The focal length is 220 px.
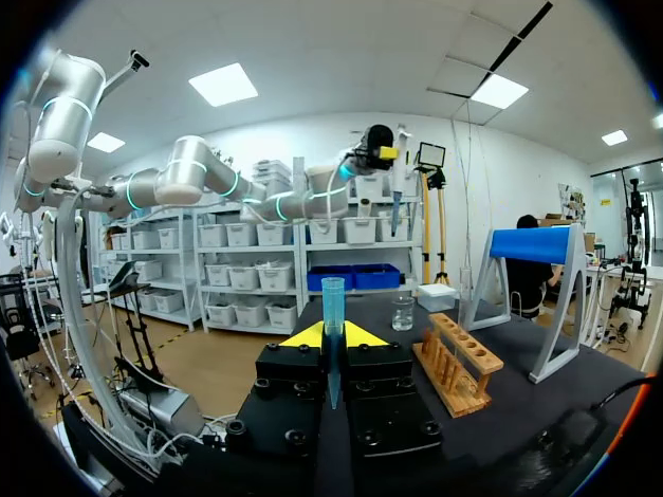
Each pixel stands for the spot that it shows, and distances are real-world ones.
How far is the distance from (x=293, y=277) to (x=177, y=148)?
184.1 cm

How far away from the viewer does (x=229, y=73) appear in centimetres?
146.5

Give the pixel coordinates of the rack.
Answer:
(458,361)

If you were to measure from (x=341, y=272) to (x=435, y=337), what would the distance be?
6.365 feet

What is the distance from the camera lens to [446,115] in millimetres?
2340

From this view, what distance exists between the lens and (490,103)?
1.757 m

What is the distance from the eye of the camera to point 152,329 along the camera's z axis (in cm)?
196.8

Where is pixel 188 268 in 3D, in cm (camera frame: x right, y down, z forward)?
(-178.7, 25.5, 238.0)

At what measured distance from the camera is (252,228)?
2.166 metres

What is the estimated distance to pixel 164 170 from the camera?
17.56 inches

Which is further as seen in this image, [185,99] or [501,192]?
[501,192]

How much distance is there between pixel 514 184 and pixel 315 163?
2.925 m

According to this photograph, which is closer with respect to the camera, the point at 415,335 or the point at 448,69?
the point at 415,335

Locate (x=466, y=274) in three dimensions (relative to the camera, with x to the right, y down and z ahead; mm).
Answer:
(212, 42, 303)

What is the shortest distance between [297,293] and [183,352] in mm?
1326

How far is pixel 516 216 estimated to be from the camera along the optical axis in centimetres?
240.9

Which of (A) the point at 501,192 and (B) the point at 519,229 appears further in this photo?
(A) the point at 501,192

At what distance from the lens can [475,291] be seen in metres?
0.497
